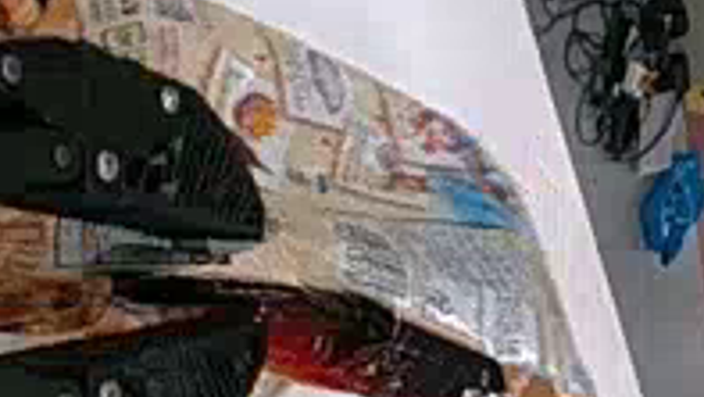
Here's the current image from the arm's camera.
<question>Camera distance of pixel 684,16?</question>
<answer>2.06 m</answer>
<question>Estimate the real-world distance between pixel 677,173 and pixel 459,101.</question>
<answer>1.96 m</answer>
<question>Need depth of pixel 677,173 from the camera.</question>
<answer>2.22 m</answer>
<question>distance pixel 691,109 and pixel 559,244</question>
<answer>1.93 m</answer>
